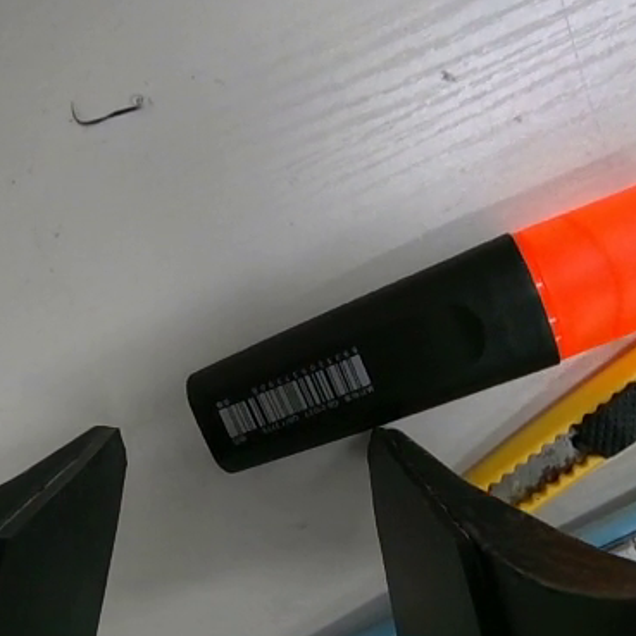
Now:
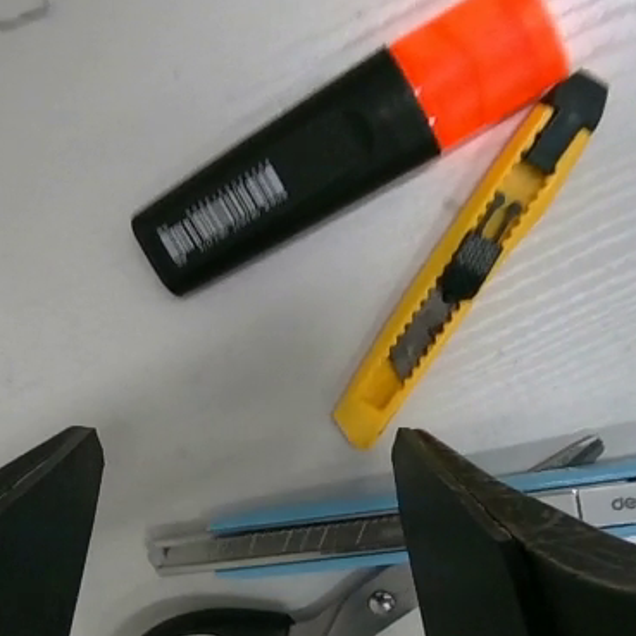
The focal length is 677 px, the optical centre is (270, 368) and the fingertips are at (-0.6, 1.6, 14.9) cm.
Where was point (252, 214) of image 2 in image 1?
[330, 403]
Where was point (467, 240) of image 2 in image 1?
[624, 393]
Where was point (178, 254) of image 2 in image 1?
[237, 433]
